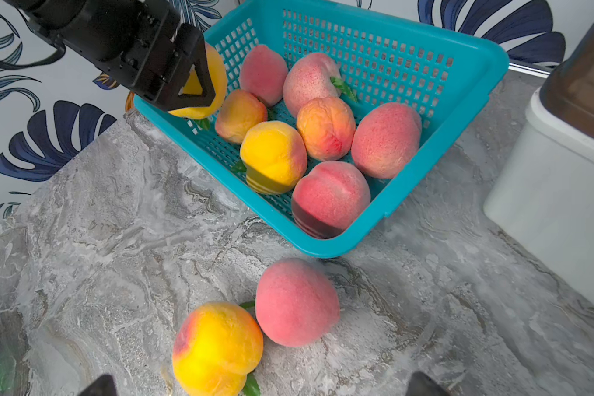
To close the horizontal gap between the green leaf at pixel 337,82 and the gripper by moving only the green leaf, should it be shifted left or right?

left

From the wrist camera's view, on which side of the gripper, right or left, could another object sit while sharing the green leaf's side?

right

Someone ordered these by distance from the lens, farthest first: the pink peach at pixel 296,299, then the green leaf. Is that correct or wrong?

wrong

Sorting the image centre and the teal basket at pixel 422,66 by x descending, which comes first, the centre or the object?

the object

